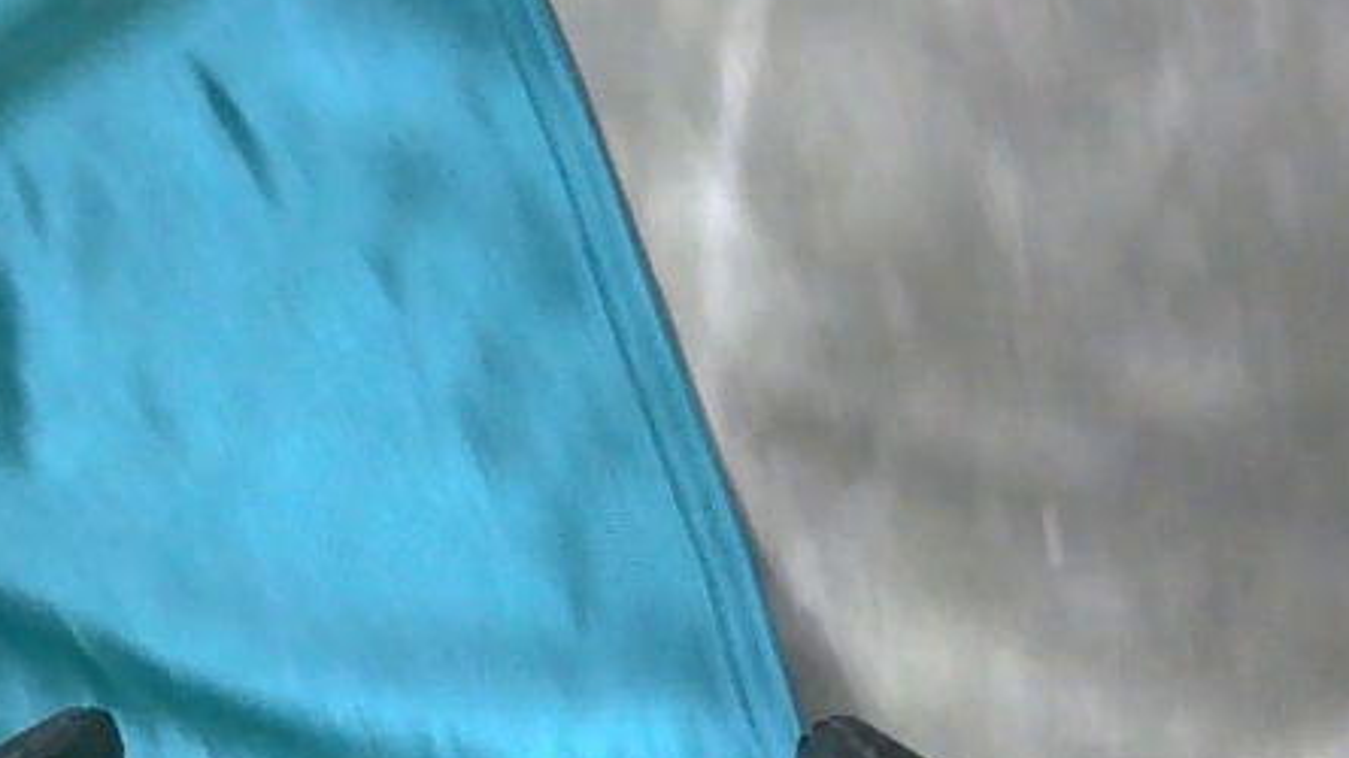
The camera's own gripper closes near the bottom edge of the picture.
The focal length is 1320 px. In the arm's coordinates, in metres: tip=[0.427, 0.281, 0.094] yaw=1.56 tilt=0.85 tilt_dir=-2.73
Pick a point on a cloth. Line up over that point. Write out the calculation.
Cloth: at (159, 413)
Where the gripper would land: (687, 634)
Gap right in the picture ≈ -0.109 m
Gap up in the picture ≈ 0.038 m
Picture right, in the arm's axes = (cos(yaw), sin(yaw)) = (cos(1.56), sin(1.56)) = (0.011, 1.000)
Picture up, in the arm's axes = (-sin(yaw), cos(yaw)) = (-1.000, 0.011)
Move = gap right × picture right + gap up × picture up = -0.109 × (0.011, 1.000) + 0.038 × (-1.000, 0.011) = (-0.039, -0.109) m
Goal = tip + move = (0.427, 0.281) + (-0.039, -0.109) = (0.388, 0.172) m
Distance to move = √((-0.039)² + (-0.109)²) = 0.116 m
Lined up before the move (within 0.02 m)? 0.116 ≥ 0.02, so no
